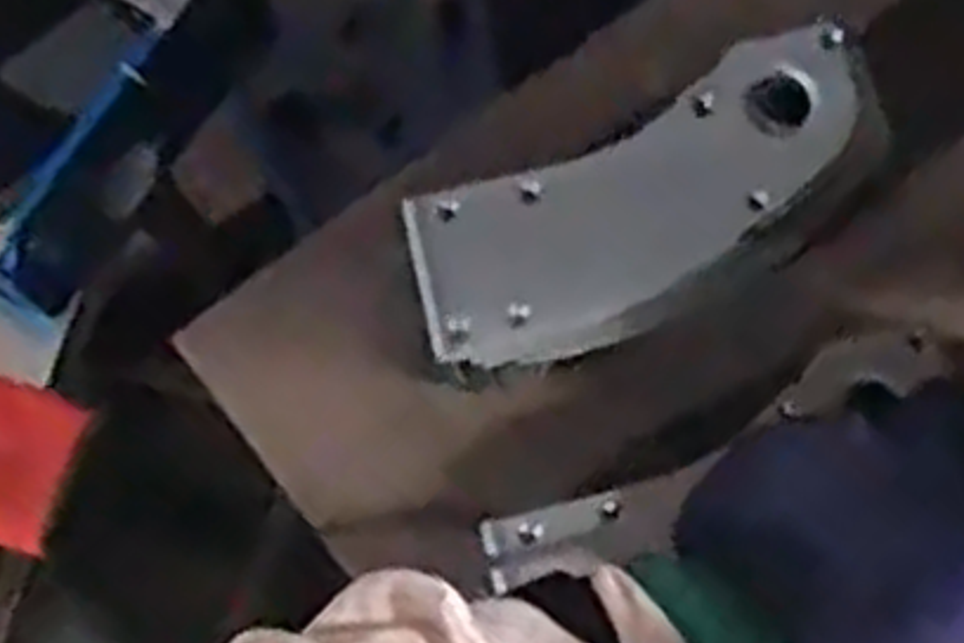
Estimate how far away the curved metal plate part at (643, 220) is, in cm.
58.9
